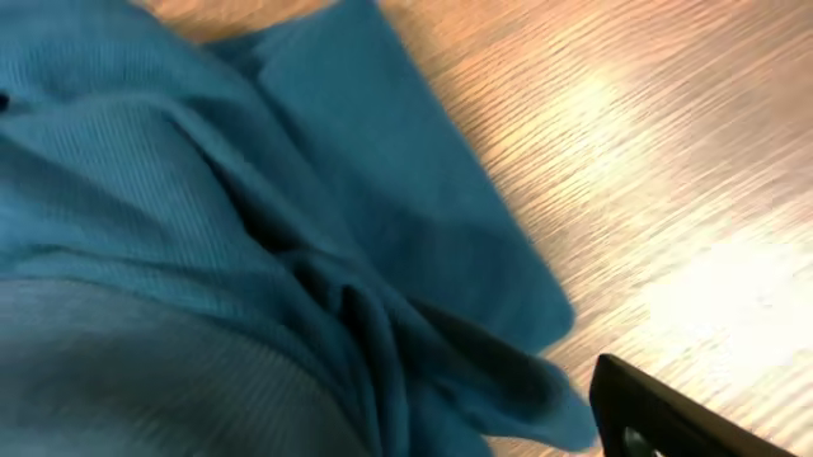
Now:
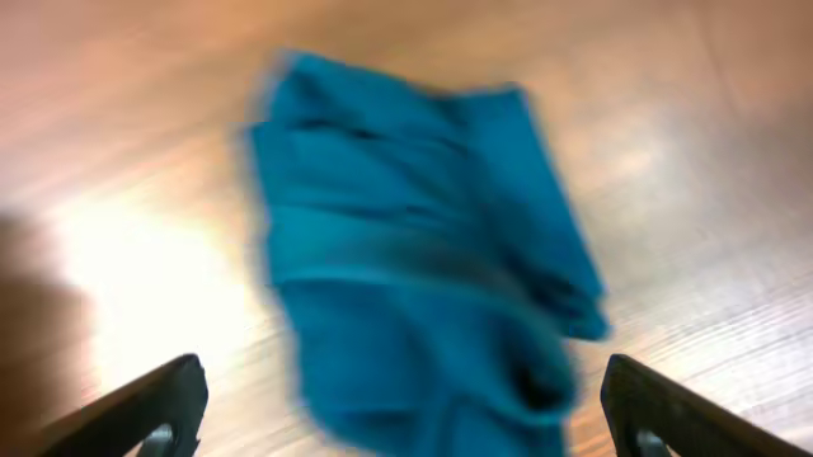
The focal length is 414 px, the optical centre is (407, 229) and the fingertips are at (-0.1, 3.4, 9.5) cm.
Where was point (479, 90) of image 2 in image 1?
[298, 15]
